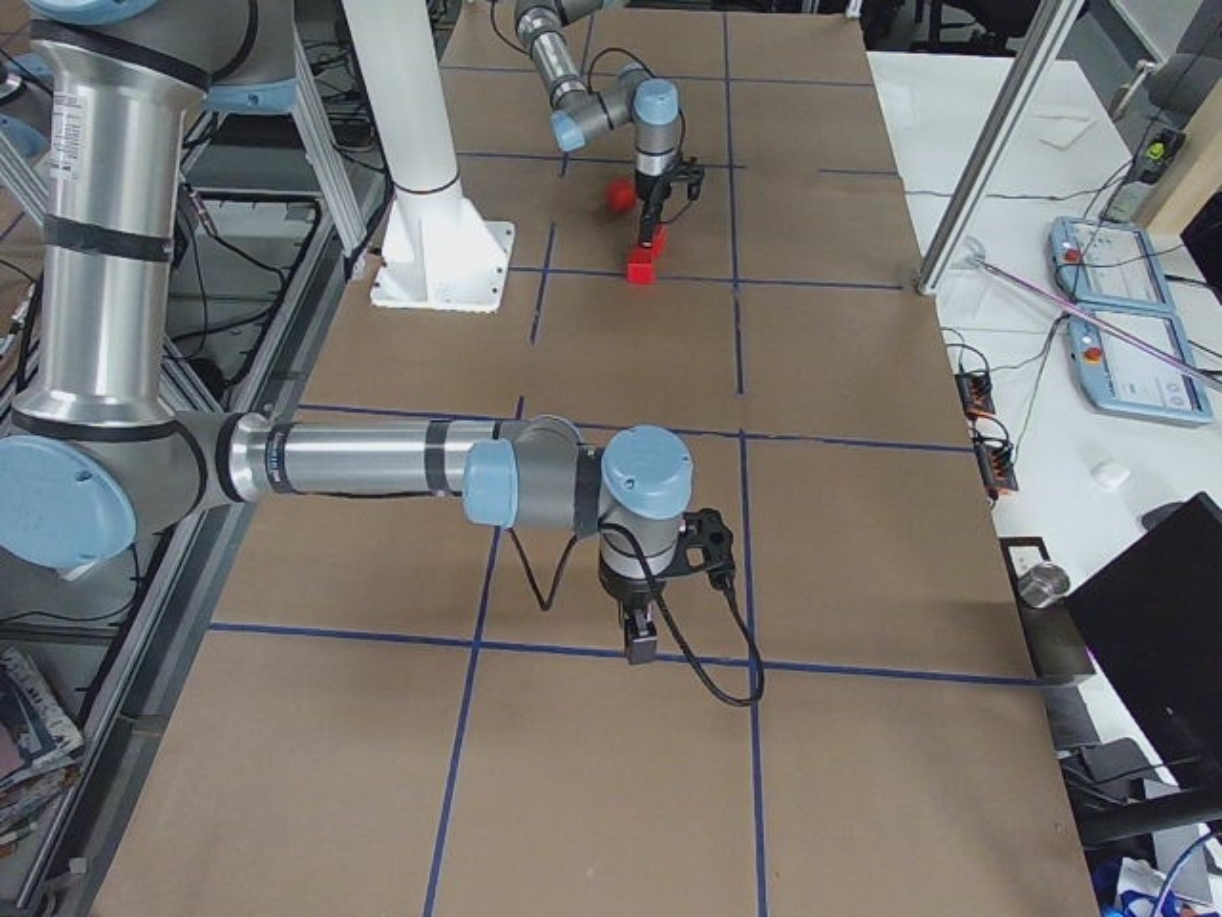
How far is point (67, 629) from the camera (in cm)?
178.6
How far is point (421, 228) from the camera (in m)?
1.34
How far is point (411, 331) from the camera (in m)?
1.39
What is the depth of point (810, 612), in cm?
105.2
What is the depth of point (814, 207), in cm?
161.5
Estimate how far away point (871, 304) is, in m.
1.43
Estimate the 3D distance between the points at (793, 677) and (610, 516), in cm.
54.7
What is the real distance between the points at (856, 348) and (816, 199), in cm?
46.6
